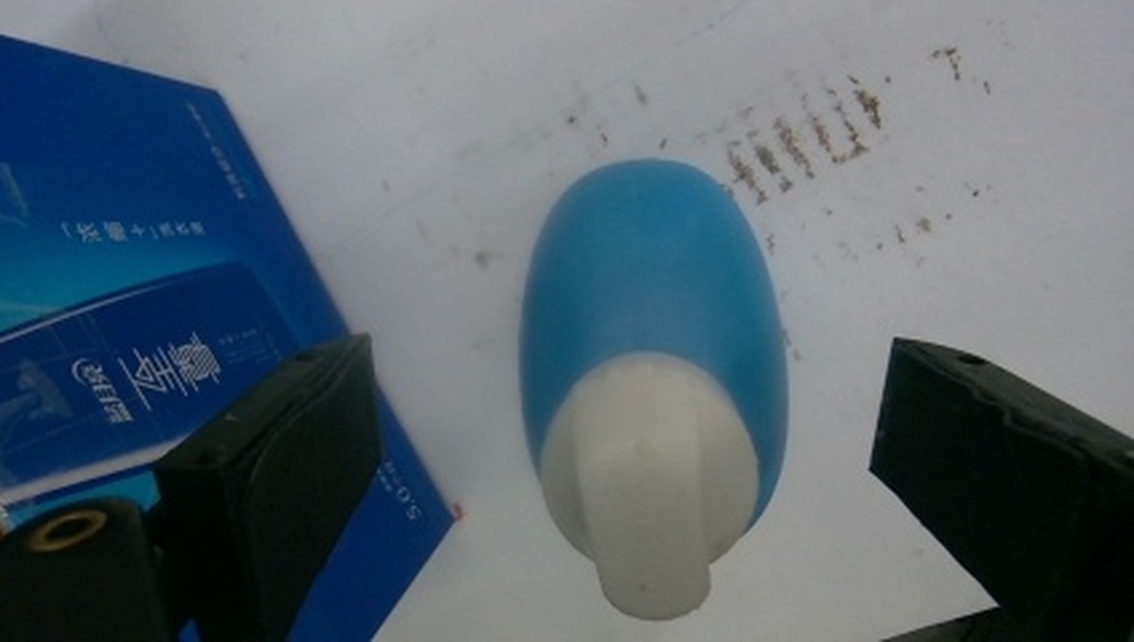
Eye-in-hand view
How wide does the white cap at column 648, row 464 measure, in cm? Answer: ~3.1 cm
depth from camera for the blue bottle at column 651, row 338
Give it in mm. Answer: ~97 mm
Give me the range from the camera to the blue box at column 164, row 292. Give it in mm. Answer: ~203 mm
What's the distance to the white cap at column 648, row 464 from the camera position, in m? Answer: ~0.079 m
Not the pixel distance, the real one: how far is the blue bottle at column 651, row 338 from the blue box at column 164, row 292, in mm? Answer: ~189 mm
